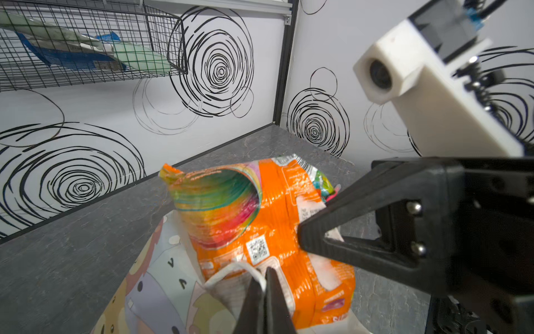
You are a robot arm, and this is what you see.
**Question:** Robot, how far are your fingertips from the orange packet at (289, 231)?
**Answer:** about 33 millimetres

